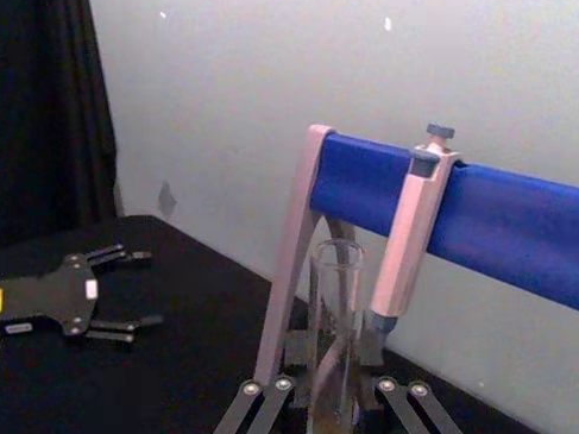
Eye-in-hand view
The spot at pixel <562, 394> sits four hundred nineteen millimetres from the camera.
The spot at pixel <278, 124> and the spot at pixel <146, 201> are four hundred forty-six millimetres apart.
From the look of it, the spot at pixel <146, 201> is nine hundred fifty-one millimetres from the camera.
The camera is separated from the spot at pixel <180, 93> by seven hundred sixty-three millimetres.
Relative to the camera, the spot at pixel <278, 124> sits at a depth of six hundred ten millimetres.
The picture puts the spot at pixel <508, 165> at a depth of four hundred millimetres.
